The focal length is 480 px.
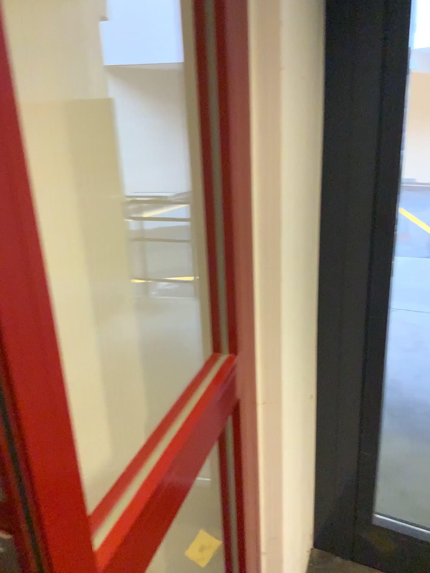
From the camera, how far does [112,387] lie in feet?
4.48

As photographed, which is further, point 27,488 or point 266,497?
point 266,497

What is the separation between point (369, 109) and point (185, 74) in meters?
0.54

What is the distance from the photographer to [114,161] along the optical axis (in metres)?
1.05

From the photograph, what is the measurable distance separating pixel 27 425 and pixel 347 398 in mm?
1301

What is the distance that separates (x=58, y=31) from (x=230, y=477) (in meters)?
1.06

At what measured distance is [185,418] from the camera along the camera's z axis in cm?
71

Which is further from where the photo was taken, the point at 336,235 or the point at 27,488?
the point at 336,235

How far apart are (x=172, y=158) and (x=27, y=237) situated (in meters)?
0.68

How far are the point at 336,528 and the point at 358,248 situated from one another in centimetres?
103

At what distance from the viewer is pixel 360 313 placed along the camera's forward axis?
1.40 meters

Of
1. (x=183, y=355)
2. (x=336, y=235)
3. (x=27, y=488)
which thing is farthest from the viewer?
(x=336, y=235)

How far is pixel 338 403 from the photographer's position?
153cm

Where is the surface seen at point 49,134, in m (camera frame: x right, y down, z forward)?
(-0.40, -0.36, 1.17)

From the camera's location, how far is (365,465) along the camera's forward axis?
1.55 m

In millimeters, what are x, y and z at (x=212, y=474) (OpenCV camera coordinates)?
(-3, 466, 1140)

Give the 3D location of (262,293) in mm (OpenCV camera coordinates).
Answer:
(102, 28, 1006)

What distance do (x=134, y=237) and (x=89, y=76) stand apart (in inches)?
15.2

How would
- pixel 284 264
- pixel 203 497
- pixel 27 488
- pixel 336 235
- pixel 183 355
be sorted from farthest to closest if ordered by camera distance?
1. pixel 336 235
2. pixel 203 497
3. pixel 183 355
4. pixel 284 264
5. pixel 27 488

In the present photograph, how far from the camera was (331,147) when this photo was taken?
1.30 meters

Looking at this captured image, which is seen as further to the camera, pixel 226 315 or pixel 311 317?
pixel 311 317

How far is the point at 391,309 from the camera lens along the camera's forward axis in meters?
3.22

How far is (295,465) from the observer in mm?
1352
